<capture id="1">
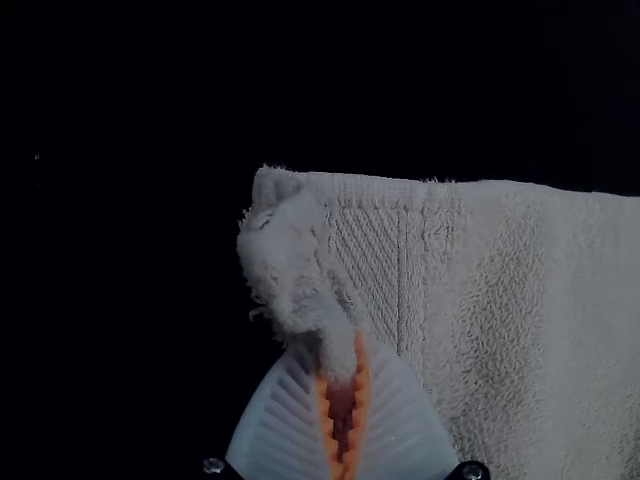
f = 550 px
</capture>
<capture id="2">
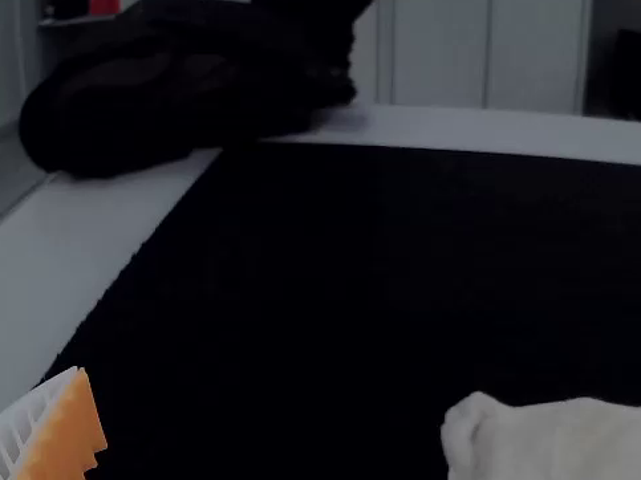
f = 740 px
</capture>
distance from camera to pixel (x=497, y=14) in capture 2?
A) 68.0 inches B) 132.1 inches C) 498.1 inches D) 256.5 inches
B

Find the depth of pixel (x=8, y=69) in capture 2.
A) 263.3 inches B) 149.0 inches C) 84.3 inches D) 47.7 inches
B

